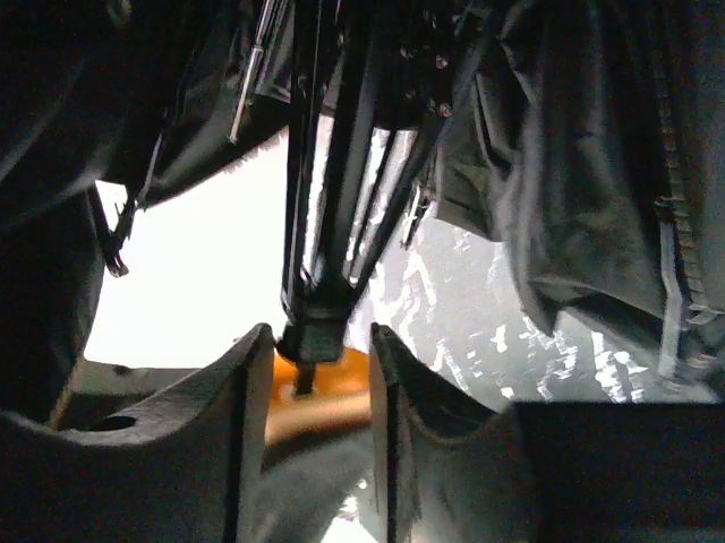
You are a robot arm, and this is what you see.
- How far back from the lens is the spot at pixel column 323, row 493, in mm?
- about 152 millimeters
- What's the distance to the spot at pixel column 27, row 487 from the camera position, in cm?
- about 3.7 centimeters
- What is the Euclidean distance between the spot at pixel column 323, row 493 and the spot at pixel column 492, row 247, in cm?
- about 19.0 centimeters
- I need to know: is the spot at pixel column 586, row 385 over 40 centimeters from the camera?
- no
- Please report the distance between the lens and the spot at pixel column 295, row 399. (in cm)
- about 14.8 centimeters
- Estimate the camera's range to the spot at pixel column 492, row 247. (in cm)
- about 29.7 centimeters
